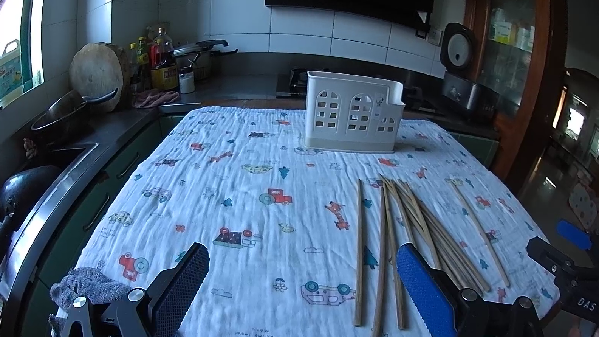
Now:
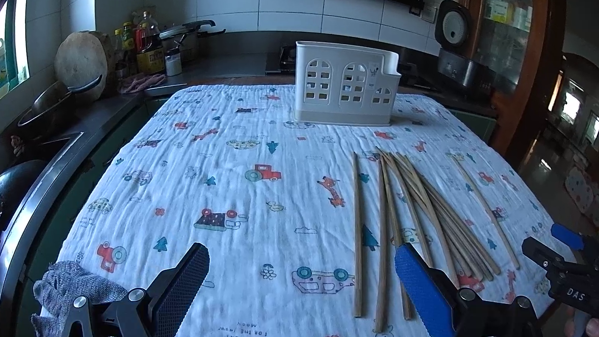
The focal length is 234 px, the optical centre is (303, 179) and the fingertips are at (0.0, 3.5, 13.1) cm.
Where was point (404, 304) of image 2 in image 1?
[399, 316]
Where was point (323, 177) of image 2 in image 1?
[330, 202]
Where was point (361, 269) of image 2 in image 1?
[361, 285]
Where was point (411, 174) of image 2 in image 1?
[410, 200]
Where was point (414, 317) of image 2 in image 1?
[407, 326]
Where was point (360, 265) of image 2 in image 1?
[361, 281]
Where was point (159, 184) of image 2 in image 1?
[179, 202]
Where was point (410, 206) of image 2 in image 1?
[408, 230]
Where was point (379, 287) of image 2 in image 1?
[377, 300]
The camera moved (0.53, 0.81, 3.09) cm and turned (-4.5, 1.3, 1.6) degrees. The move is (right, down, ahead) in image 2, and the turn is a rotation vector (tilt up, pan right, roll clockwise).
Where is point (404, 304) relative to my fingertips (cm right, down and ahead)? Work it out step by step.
Same point in image 1: (399, 316)
Lens distortion: too large to triangulate
Depth by eye: about 16.7 cm
Right of the camera: about 8.8 cm
Down from the camera: about 10.8 cm
Offset = (right, down, depth) - fingertips = (8.8, 10.8, 16.7) - (0.0, 3.5, 13.1) = (8.8, 7.3, 3.6) cm
Between the fingers? no
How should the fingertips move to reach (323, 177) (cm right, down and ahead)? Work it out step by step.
Same point in image 1: (330, 202)
Lens distortion: small
With the camera's turn undone = (330, 202) rotated by (4.5, -1.3, -1.6) degrees = (325, 183)
Shift in y = 183 - 177 = 6 px, too small to triangulate
Depth by eye: about 29.6 cm
Right of the camera = (x - centre x) * depth / focal length = (323 - 303) * 29.6 / 234 = 2.5 cm
Down from the camera = (y - centre y) * depth / focal length = (177 - 179) * 29.6 / 234 = -0.3 cm
Offset = (right, down, depth) - fingertips = (2.5, -0.3, 29.6) - (0.0, 3.5, 13.1) = (2.5, -3.8, 16.5) cm
Between the fingers? no
